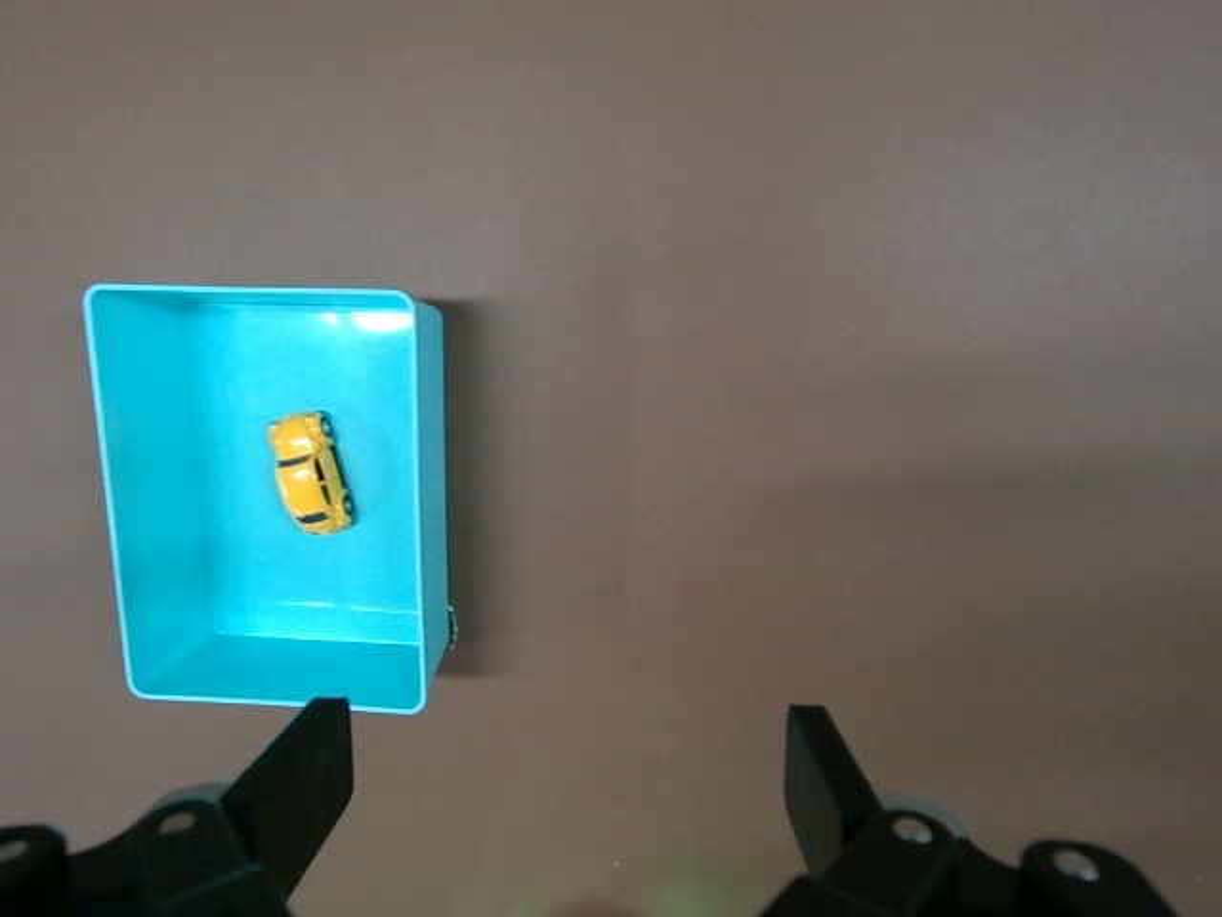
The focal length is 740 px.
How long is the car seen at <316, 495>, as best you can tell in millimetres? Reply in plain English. I make the car seen at <316, 495> about 104 millimeters.
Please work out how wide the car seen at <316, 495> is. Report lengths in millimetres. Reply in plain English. Approximately 50 millimeters.
